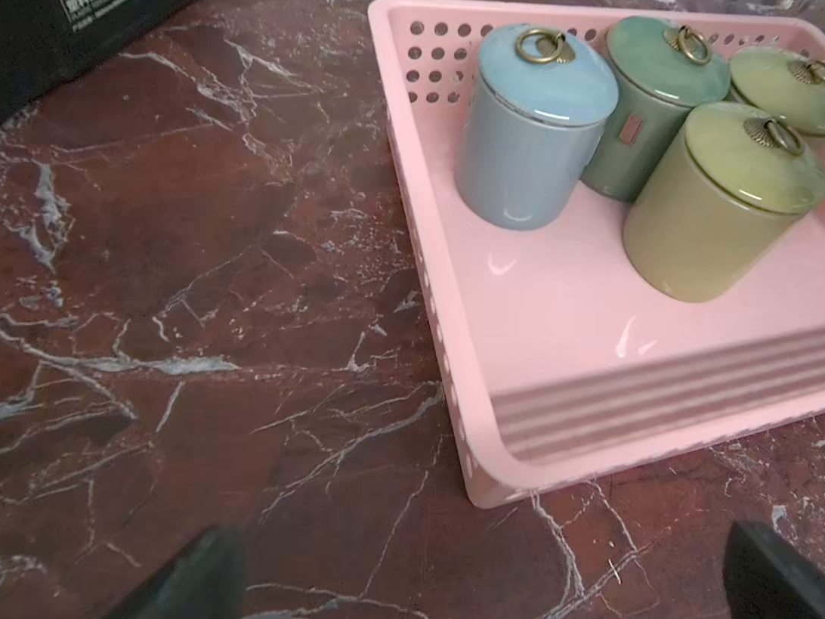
How should the gripper move laterally to back off from the back light-green canister @ [791, 91]: to the right or to the left?
[a] right
[b] left
-> b
Pick the one closer to the gripper's fingertips: the teal canister @ [662, 60] or the blue-grey canister @ [532, 134]?
[a] the teal canister
[b] the blue-grey canister
-> b
If the gripper has to avoid the back light-green canister @ [791, 91], which way should it move vertically in the image, up or down?
[a] up
[b] down
-> b
Moving the gripper 10cm ahead, are its fingertips left short of the back light-green canister @ [791, 91]?
[a] Yes
[b] No
-> a
